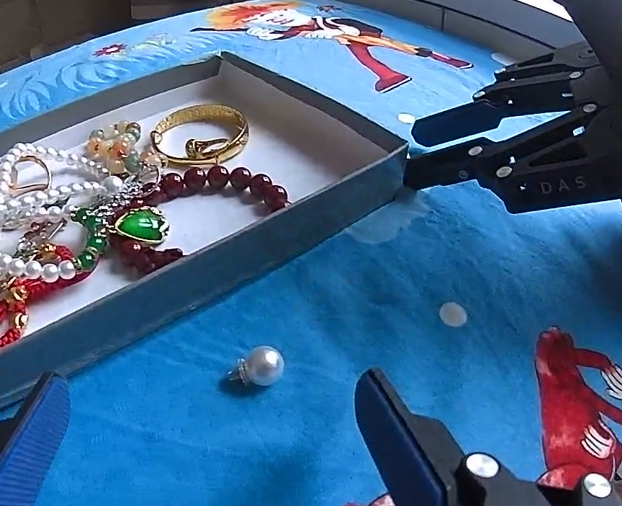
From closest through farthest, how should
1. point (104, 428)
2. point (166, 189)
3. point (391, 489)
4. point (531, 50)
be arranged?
point (391, 489)
point (104, 428)
point (166, 189)
point (531, 50)

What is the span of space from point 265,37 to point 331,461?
41.4 cm

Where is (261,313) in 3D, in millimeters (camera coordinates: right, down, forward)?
(-19, 24, 173)

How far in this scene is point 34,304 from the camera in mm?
161

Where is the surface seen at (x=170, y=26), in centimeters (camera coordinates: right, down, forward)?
(-15.6, -27.6, 46.8)

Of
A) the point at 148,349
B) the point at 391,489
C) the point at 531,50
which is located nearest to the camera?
the point at 391,489

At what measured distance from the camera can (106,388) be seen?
0.467ft

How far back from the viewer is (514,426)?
14.3 cm

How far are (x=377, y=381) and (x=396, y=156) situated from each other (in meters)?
0.13

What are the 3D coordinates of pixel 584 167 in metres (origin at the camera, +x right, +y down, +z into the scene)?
(0.110, -0.033, 0.149)

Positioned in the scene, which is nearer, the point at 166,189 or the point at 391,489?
the point at 391,489

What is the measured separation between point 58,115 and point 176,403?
204mm

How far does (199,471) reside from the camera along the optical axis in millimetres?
125

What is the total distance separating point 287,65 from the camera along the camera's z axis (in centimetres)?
36.3

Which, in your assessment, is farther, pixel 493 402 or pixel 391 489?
pixel 493 402

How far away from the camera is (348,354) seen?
162mm

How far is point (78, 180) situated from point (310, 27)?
0.34 meters

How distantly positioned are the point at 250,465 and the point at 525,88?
0.22 metres

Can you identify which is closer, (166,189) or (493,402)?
(493,402)

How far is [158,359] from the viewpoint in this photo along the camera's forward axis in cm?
15.4

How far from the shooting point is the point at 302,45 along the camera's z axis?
40.4 cm

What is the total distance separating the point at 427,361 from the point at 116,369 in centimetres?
11.6

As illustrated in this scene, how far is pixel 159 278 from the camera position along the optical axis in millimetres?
144
